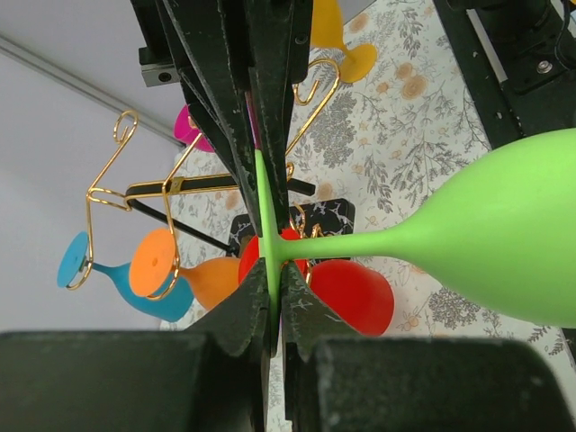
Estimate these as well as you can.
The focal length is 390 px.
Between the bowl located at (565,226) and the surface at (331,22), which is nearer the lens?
The bowl located at (565,226), I think.
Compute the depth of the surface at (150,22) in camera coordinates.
It's about 0.166 m away.
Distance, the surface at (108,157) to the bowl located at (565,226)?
Approximately 0.933 m.
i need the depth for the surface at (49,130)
Close to 0.803 m.
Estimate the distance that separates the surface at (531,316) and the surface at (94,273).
It comes to 0.789 m.
